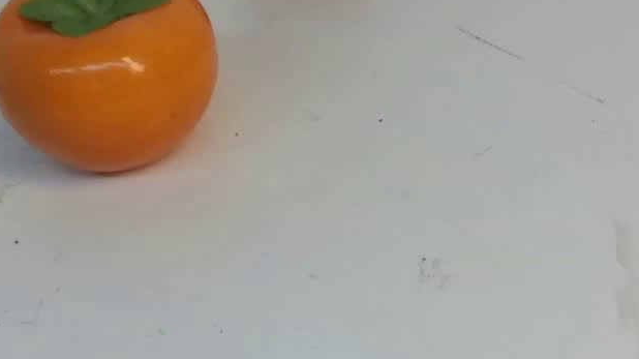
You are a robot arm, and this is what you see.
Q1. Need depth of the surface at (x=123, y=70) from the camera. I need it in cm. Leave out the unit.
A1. 33.7

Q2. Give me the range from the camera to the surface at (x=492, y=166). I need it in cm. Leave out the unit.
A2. 36.0

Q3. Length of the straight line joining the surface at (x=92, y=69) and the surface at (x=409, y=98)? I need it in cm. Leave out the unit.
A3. 13.3

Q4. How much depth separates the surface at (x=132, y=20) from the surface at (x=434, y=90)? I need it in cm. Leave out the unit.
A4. 5.7

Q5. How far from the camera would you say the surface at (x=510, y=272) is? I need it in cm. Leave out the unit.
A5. 31.4

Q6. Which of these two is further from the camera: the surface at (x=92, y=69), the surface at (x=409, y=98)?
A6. surface at (x=409, y=98)

